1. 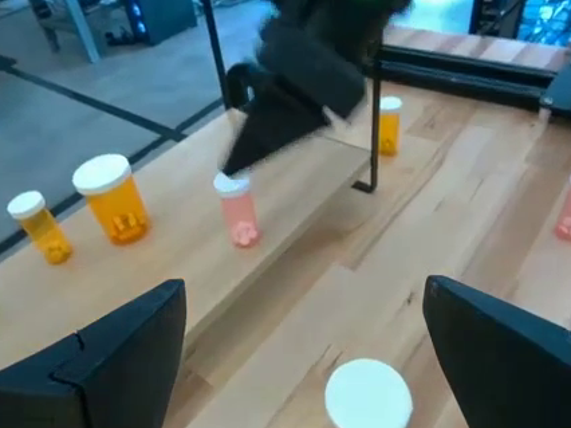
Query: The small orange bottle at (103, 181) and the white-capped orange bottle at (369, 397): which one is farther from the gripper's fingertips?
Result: the small orange bottle
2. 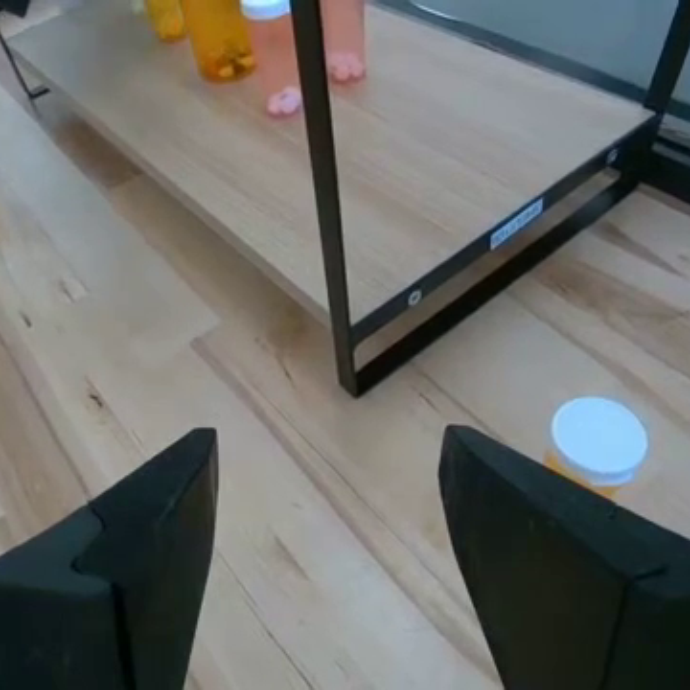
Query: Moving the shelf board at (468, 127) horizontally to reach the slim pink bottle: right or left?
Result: left
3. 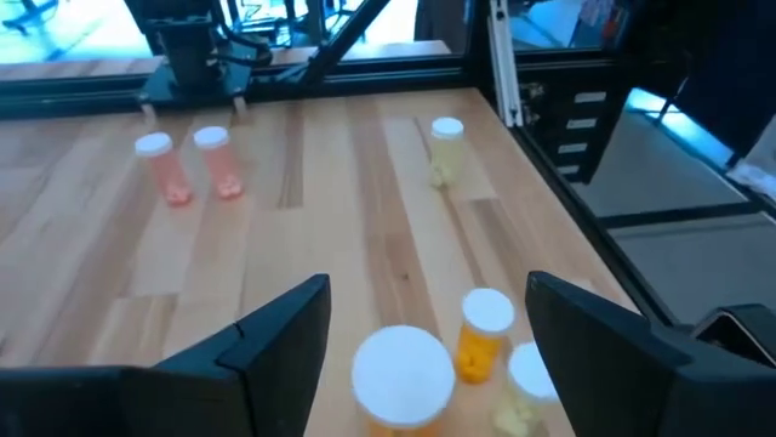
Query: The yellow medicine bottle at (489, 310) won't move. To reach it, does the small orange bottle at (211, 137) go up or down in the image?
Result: down
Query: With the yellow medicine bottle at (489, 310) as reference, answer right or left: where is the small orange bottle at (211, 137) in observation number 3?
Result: left
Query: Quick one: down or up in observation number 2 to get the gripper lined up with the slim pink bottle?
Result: up
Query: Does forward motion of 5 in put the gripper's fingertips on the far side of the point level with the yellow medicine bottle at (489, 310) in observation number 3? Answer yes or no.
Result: yes
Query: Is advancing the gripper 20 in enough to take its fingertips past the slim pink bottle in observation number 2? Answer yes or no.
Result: yes
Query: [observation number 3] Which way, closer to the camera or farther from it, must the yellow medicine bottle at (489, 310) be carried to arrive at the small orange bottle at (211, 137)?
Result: farther
